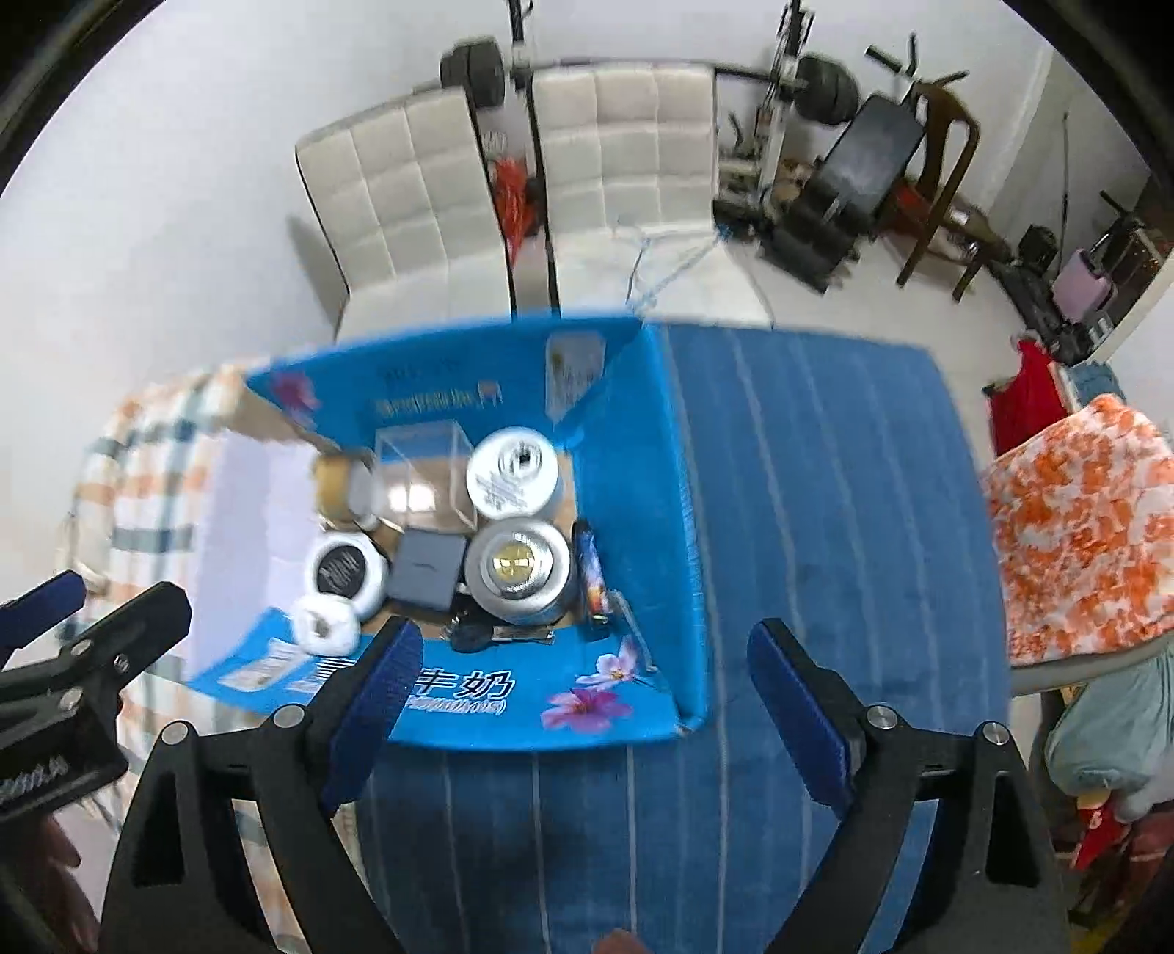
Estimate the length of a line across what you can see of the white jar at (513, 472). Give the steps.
Real size ~ 6.7 cm
Edge pixels: (466, 477), (559, 468)
Size in pixels = sqrt((559 - 466)**2 + (477 - 468)**2) = 93 px
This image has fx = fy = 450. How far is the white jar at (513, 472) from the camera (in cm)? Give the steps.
Distance = focal length * real size / size in pixels = 450 * 6.7 / 93 = 32.4 cm
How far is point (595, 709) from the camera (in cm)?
21.1
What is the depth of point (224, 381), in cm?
43.3
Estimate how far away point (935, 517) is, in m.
0.324
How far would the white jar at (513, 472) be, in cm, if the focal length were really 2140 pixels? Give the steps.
Distance = focal length * real size / size in pixels = 2140 * 6.7 / 93 = 154.2 cm
